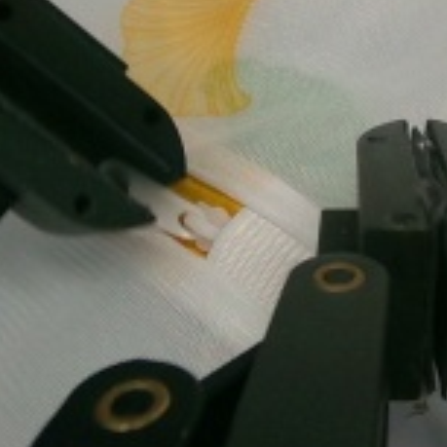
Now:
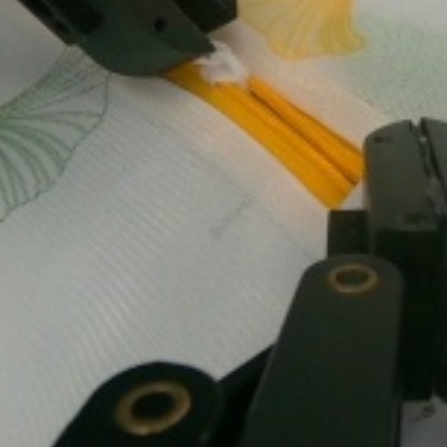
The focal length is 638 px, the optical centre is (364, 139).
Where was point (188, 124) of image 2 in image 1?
hidden
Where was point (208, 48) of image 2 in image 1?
moved
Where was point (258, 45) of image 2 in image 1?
hidden
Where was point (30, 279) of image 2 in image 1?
out of view
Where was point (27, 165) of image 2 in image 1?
out of view
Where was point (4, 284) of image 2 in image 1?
out of view
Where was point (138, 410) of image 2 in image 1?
on the gripper
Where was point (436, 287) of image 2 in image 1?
on the gripper
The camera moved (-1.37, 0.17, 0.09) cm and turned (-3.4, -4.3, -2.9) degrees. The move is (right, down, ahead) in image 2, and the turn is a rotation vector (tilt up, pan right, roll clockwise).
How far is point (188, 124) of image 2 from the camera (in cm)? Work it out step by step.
Same point in image 1: hidden, so can't triangulate
Depth by eye ~ 12.9 cm
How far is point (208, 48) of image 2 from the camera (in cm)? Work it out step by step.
Same point in image 1: it moved, so can't triangulate
Depth by eye ~ 12.1 cm
